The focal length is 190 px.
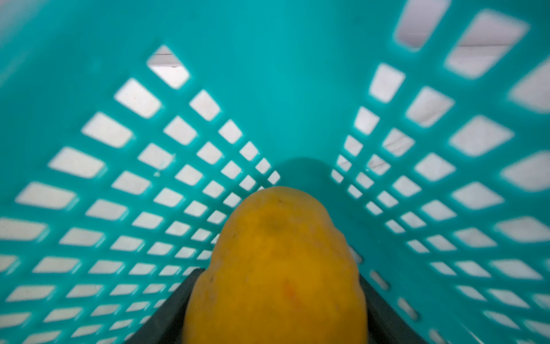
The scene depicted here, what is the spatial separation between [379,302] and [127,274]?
0.096 metres

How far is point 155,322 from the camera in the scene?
0.205 ft

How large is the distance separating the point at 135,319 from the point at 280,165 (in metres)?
0.099

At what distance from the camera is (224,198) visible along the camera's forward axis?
0.285ft

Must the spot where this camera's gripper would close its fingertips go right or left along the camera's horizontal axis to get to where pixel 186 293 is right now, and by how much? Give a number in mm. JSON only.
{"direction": "left", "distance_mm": 32}

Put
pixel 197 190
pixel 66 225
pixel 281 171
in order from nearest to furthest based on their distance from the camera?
1. pixel 66 225
2. pixel 197 190
3. pixel 281 171

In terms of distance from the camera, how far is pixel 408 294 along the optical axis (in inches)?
3.56

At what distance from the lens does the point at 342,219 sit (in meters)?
0.104

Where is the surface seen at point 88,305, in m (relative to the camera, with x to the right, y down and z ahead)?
(-0.068, 0.049, 0.072)

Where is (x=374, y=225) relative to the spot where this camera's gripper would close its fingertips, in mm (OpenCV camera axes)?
(52, -23, 1)

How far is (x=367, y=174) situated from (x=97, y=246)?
0.096 metres

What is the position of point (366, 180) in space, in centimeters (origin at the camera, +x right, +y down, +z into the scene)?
(3.8, 0.5, 7.8)

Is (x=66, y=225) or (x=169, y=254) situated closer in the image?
(x=66, y=225)

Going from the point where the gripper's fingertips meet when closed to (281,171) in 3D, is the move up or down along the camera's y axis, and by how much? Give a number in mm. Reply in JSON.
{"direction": "up", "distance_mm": 48}

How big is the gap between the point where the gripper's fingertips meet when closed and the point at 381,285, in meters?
0.055

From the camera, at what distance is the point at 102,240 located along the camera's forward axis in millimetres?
62

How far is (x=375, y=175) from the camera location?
2.82 inches

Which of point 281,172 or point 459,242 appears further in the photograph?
point 281,172

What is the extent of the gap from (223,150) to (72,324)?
8.3 centimetres

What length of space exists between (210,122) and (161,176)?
0.89 inches

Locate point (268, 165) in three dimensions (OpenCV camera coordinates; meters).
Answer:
(-0.002, 0.000, 0.092)

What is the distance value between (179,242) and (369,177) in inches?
3.27

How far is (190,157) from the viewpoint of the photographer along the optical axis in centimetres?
6.5

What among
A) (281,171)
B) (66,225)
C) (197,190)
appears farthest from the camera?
(281,171)

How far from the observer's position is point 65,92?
39 millimetres

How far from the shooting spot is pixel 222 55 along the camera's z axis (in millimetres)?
51
